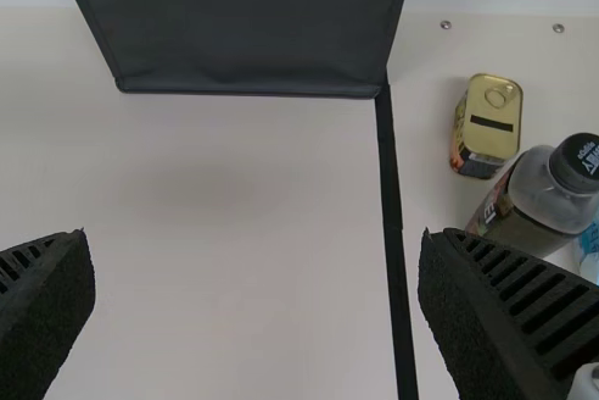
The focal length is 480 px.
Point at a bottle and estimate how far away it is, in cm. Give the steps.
Pixel: (542, 204)
Edge pixels: (513, 166), (588, 225)
Span in the image = √((588 - 513)² + (225 - 166)²) = 95 px
True span ≈ 6.7 cm
Depth = focal length · true span / span in the image = 480 · 6.7 / 95 = 33.9 cm
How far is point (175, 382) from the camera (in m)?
0.410
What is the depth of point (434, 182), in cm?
49.4
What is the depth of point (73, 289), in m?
0.103
